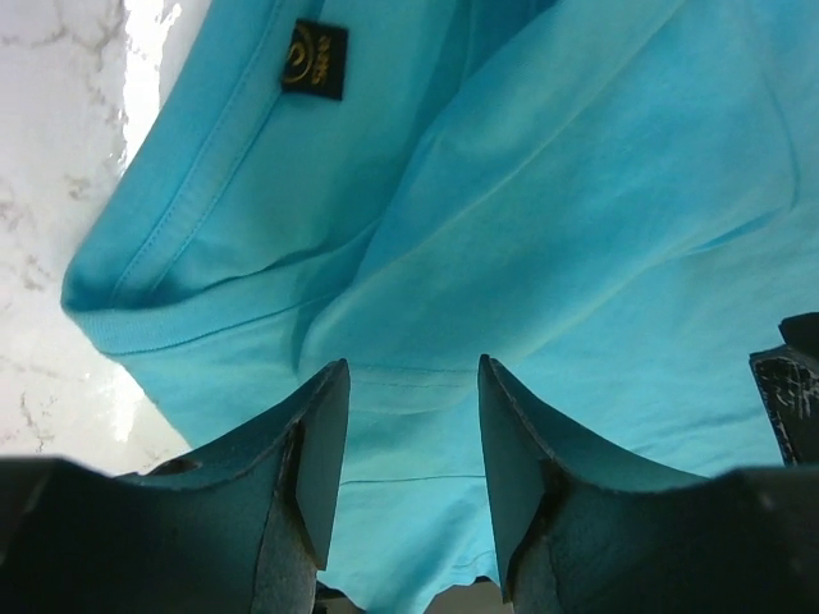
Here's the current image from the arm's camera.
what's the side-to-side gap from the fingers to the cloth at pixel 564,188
Roughly 5.0 cm to the right.
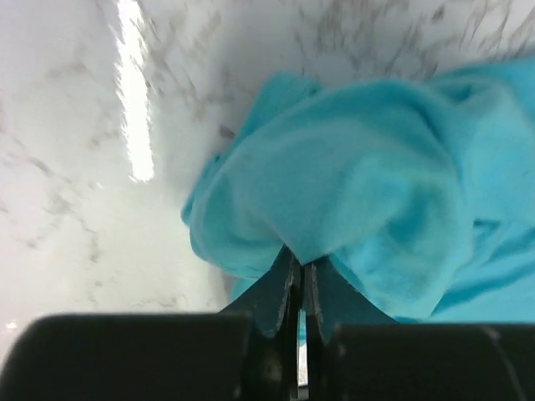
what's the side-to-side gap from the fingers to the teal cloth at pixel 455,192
Roughly 6.4 cm to the right.
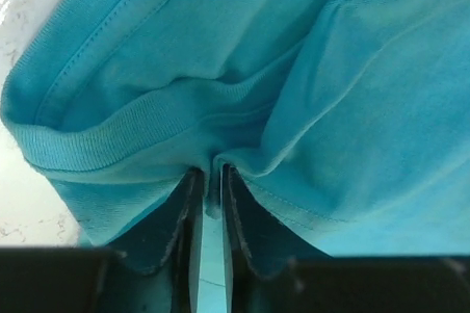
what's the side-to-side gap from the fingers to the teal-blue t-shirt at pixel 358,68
Roughly 4.8 cm to the right.
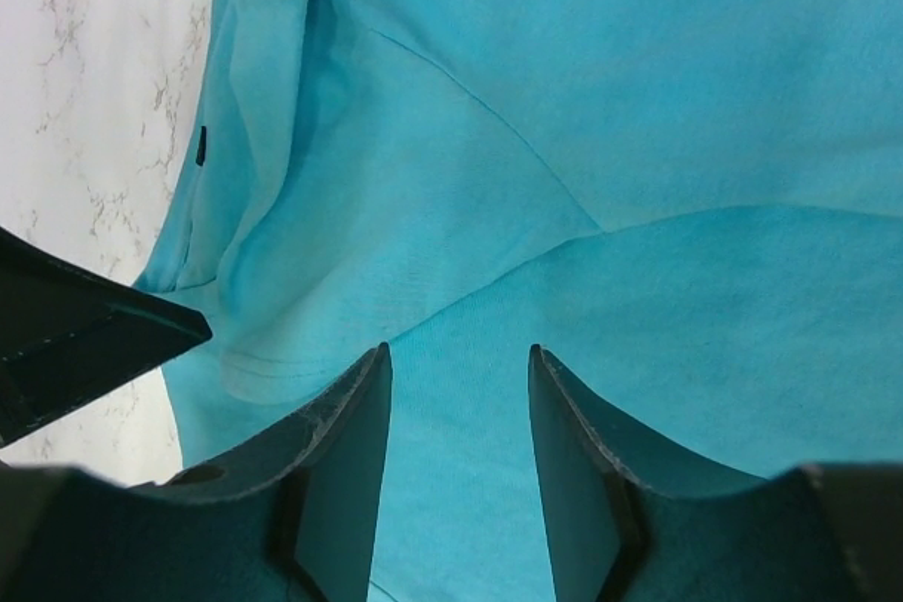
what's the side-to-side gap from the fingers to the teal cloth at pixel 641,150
Roughly 5.5 cm to the right.
